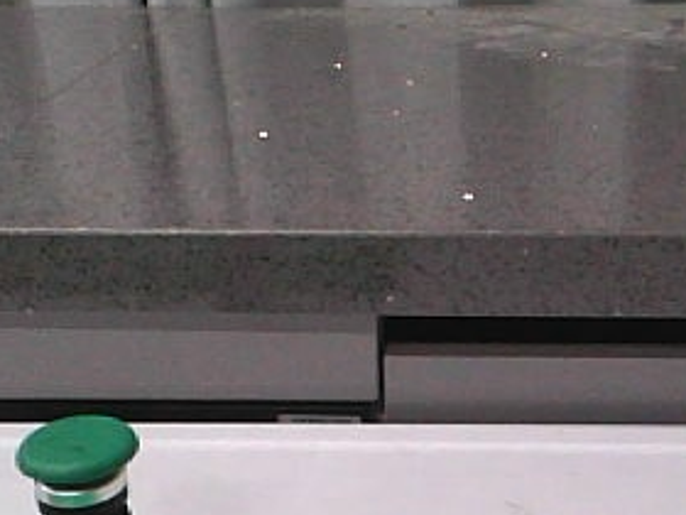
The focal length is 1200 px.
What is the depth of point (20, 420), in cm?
57.7
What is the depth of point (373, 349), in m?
0.556
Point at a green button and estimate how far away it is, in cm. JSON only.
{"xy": [82, 450], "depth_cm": 39.1}
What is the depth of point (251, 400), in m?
0.570
